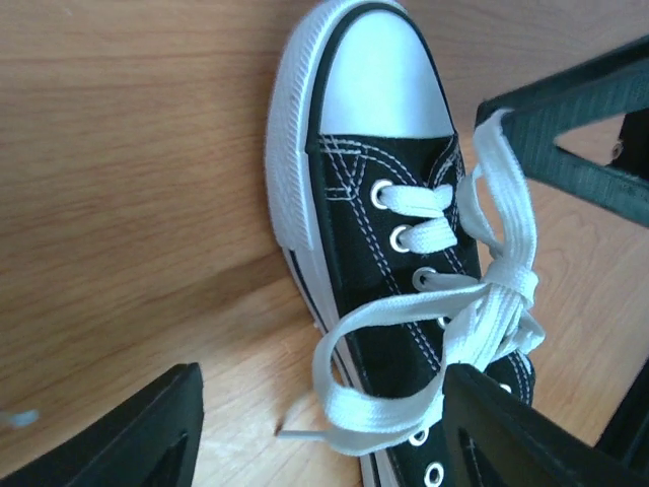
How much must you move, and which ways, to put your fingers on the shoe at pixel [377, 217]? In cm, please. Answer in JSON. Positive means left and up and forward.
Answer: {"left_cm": -1.7, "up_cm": 2.6, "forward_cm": 4.8}
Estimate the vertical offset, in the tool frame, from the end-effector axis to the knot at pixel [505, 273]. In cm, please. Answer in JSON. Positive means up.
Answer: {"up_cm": 0.9}
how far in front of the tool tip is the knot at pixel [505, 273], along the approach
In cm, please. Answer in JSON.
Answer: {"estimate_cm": 4.0}
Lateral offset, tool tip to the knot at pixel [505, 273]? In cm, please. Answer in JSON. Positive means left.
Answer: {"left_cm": -5.9}
